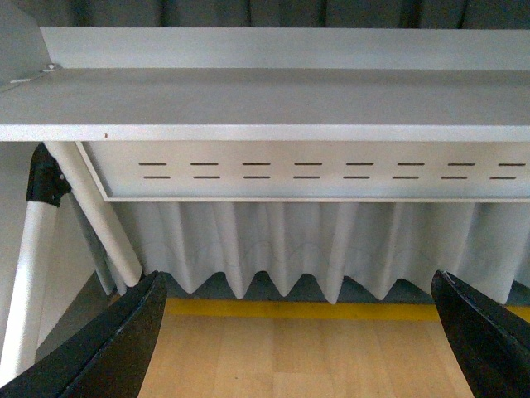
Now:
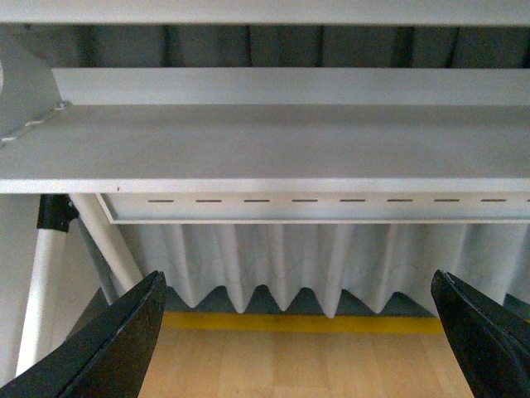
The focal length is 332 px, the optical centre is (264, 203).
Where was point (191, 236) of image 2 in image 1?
[189, 217]
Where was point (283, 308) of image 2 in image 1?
[284, 294]
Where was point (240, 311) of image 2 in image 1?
[239, 297]
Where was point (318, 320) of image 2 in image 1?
[319, 307]
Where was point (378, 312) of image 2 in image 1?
[380, 299]
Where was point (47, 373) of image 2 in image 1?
on the gripper
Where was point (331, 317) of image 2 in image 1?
[333, 303]
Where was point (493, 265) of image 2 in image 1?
[500, 250]
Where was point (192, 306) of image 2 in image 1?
[190, 292]
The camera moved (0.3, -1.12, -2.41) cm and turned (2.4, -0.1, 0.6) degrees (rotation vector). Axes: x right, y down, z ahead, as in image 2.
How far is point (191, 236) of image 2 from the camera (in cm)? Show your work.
In image 1: (189, 217)
Lens distortion: small
Corrected for the turn = (189, 217) rotated by (-2.4, 0.1, -0.6) degrees = (190, 232)
Parallax in y = 232 - 236 = -4 px, too small to triangulate
Estimated depth ≈ 74.4 cm
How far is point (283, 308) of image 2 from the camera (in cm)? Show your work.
In image 1: (284, 294)
Lens distortion: small
Corrected for the turn = (284, 294) rotated by (-2.4, 0.1, -0.6) degrees = (286, 309)
Parallax in x = 286 - 283 = 3 px, too small to triangulate
Estimated depth ≈ 82.8 cm
